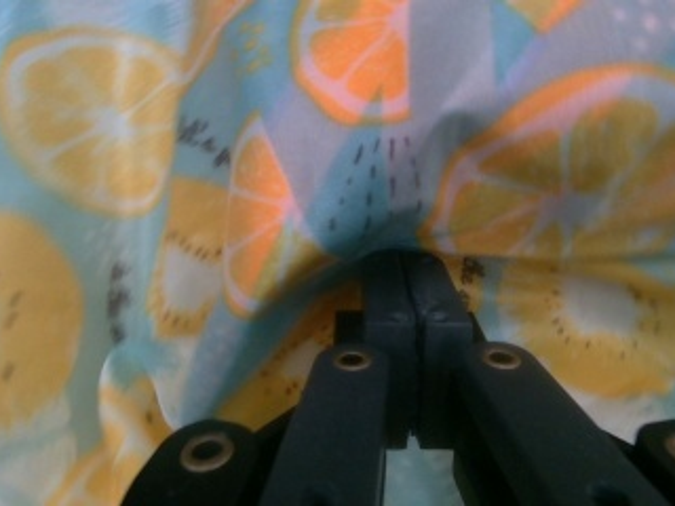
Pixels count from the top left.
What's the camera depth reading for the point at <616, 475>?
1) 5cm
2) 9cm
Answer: 1)
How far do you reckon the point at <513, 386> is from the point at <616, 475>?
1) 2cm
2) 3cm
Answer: 1)
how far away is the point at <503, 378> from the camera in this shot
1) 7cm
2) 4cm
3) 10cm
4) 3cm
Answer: 1)
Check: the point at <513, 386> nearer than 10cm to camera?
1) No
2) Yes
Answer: 2)
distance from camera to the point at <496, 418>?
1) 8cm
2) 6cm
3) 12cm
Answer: 2)
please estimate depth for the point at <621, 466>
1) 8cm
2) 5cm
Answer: 2)
